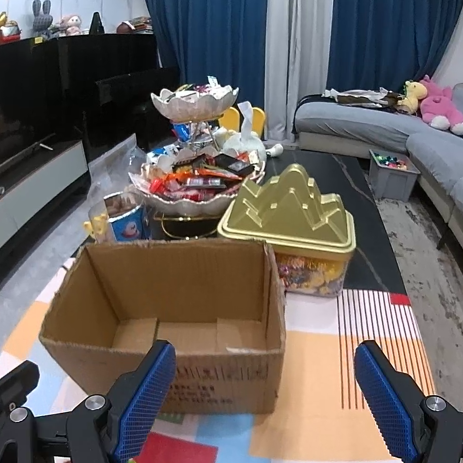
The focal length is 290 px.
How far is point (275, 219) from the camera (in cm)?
41.2
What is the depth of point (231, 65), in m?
2.091
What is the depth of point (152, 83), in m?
1.814
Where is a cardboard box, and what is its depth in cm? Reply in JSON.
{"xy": [212, 297], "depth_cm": 37.8}
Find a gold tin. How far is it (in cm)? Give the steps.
Location: (309, 228)
Opposite edges: (242, 184), (346, 269)
Size in pixels = sqrt((346 - 242)**2 + (269 - 184)**2) = 134 px
True size ~ 20.0 cm
Distance from the camera = focal length * true size / size in pixels = 290 * 20.0 / 134 = 43.3 cm
